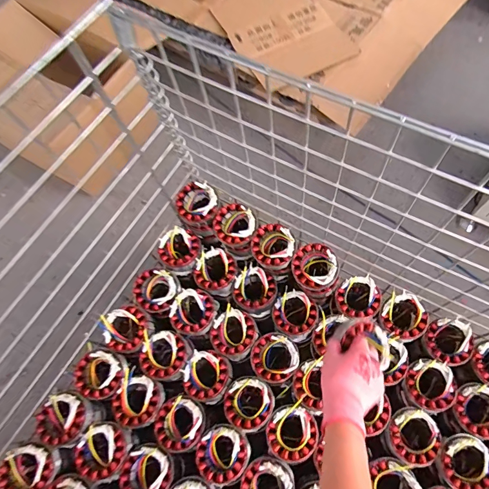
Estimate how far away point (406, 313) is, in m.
0.661
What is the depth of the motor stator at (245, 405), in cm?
65.1
